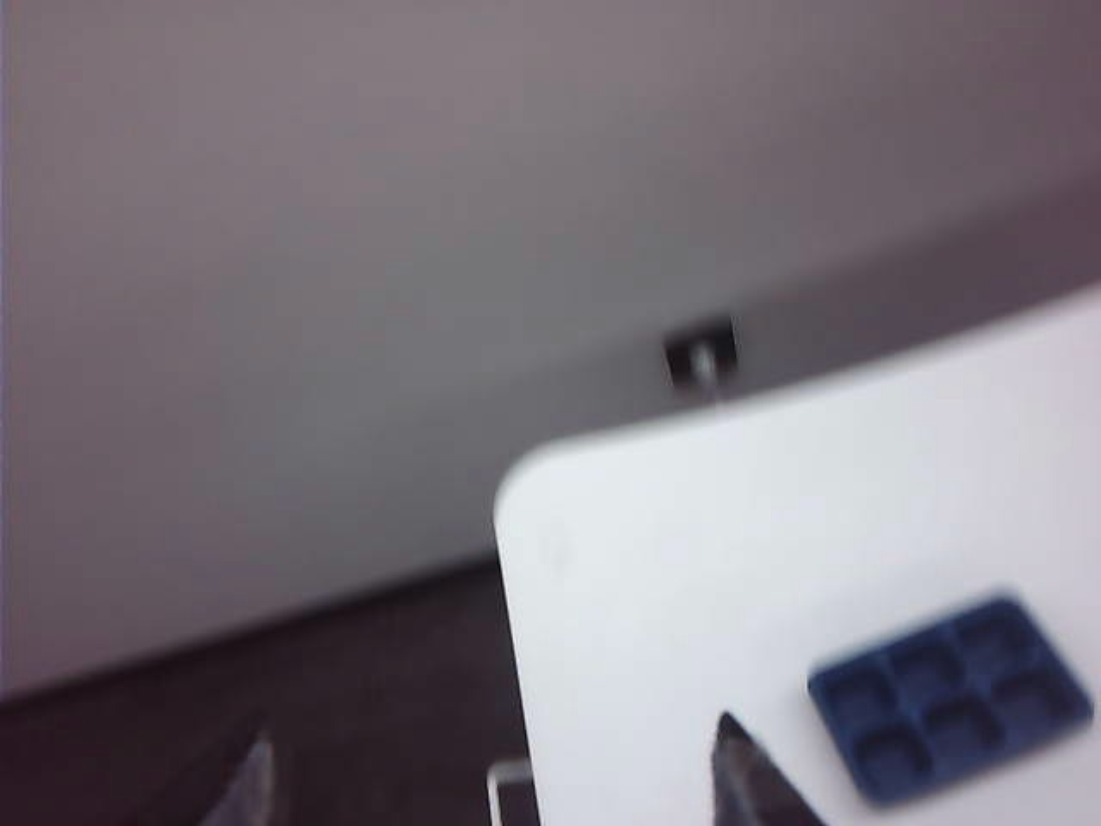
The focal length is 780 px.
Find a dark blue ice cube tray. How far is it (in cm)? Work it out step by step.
Location: (938, 704)
Edges: (837, 745), (1057, 655)
Apparent span = √((1057 - 837)² + (745 - 655)²) = 238 px
Physical span ≈ 11.0 cm
Distance = focal length × physical span / apparent span = 780 × 11.0 / 238 = 36.1 cm
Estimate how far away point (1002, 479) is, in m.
0.45
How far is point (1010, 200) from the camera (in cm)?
86.2
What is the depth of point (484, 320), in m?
0.87
